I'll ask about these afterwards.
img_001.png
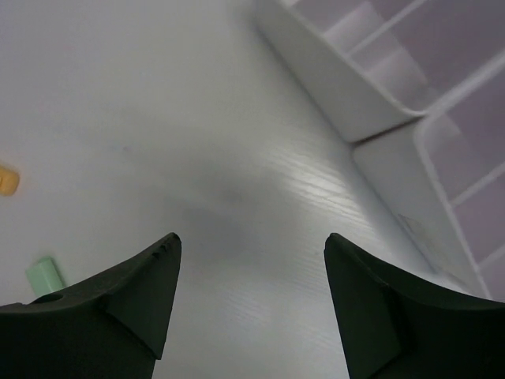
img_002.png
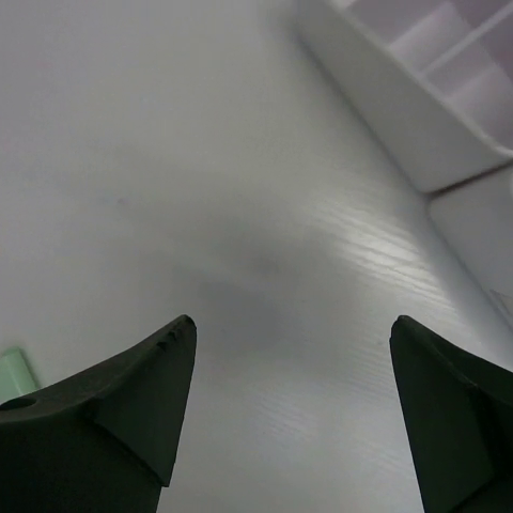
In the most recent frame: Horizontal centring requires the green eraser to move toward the right.
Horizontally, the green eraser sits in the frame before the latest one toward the left.
